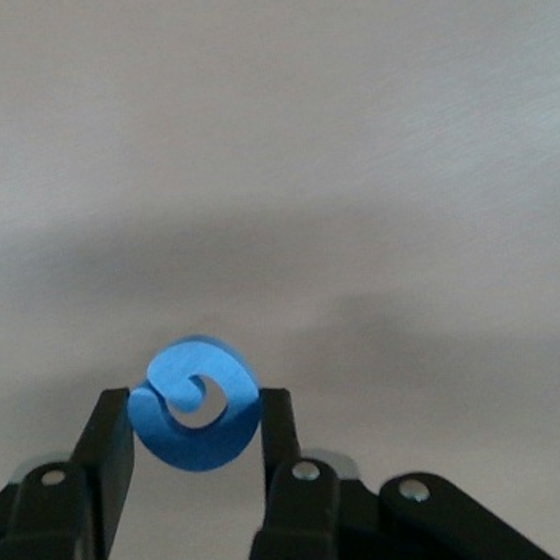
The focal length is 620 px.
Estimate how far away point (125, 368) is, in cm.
22.7
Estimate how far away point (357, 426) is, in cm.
21.2
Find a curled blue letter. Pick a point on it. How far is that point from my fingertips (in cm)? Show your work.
Where the fingertips would meet: pixel (194, 419), depth ≈ 16.4 cm
Curled blue letter: pixel (173, 383), depth ≈ 14.5 cm
Ahead = object depth - fingertip depth = 14.5 - 16.4 = -1.9 cm
Right of the fingertips ≈ -0.4 cm
Down from the fingertips ≈ -1.6 cm
Distance = √(ahead² + right² + down²) = √((-1.9)² + (-0.4)² + (-1.6)²) = 2.5 cm
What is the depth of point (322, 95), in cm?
21.4
